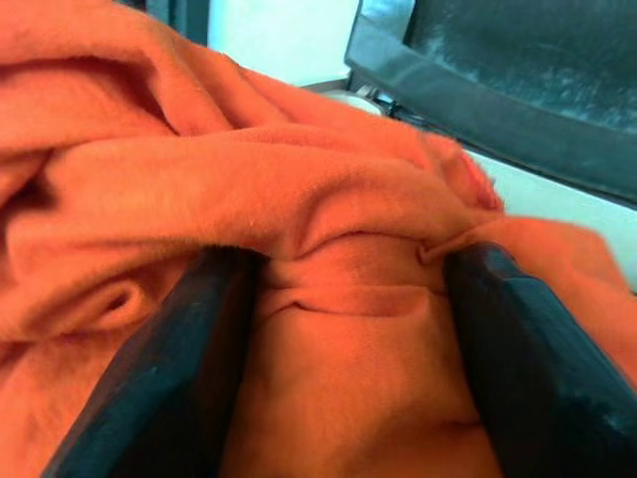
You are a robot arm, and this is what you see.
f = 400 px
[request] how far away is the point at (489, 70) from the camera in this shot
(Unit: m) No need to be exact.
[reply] 0.35
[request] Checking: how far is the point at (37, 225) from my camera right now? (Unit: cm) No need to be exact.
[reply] 8
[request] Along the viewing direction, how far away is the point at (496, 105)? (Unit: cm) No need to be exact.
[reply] 35
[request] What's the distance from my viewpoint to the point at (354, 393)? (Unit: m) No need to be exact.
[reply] 0.07
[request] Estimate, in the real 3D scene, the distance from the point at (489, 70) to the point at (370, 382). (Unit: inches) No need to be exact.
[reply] 14
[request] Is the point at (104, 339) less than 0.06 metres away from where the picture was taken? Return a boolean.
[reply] false
